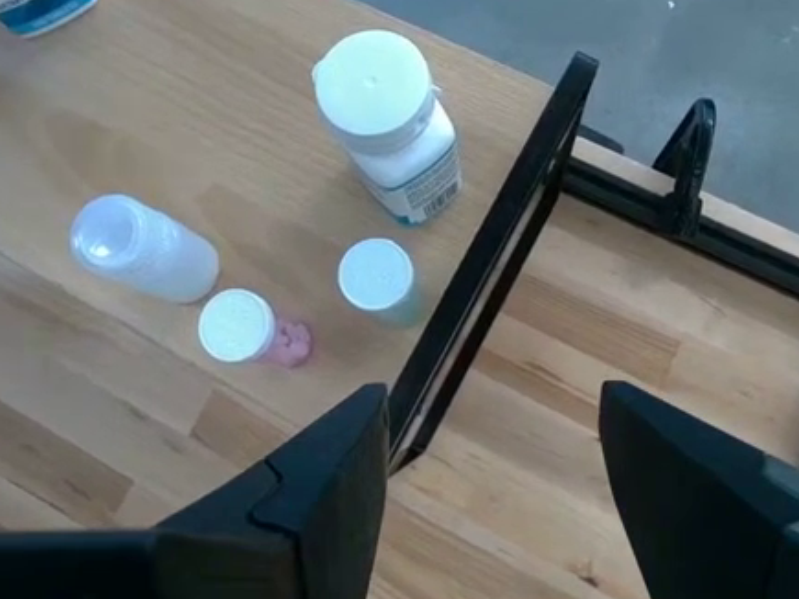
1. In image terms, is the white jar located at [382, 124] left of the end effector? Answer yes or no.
Yes
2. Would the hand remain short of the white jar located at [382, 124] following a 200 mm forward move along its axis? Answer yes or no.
No
